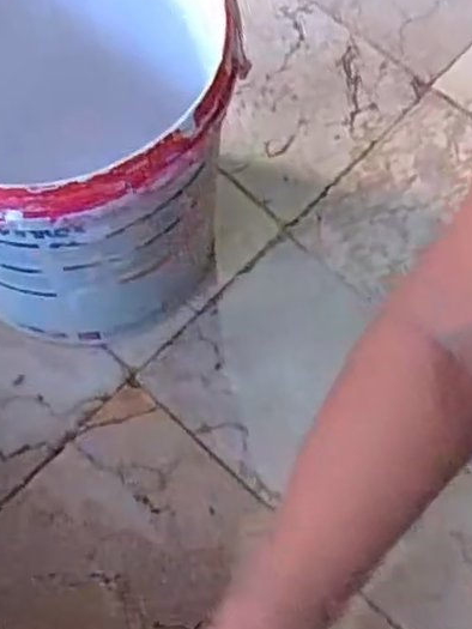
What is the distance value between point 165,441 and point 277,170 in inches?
8.29

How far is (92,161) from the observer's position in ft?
1.824

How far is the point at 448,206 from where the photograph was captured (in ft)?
1.895

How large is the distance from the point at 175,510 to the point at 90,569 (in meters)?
0.059

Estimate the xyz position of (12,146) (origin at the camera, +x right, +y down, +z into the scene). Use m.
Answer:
(-0.145, -0.108, 0.525)

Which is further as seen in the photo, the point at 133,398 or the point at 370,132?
the point at 370,132

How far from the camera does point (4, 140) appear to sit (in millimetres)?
520

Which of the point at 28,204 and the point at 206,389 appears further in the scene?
the point at 206,389

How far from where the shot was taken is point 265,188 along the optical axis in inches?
22.64

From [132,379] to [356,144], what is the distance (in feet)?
0.779

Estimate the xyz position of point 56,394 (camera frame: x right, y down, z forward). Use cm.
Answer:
(-11.3, 5.0, 50.8)

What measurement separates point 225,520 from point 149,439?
0.224 feet

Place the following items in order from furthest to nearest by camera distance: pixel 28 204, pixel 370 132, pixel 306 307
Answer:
pixel 370 132
pixel 306 307
pixel 28 204

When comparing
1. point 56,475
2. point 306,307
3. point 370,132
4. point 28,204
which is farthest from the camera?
point 370,132

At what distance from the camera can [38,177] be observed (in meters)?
0.550

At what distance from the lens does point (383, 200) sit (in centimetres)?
57.4

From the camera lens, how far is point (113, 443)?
49.9 centimetres

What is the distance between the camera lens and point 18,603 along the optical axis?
461 millimetres

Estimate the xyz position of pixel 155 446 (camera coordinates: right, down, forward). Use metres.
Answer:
(-0.050, 0.081, 0.499)

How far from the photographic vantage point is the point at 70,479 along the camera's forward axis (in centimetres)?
49.0

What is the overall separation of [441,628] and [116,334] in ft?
0.845

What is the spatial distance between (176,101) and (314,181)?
0.113 m
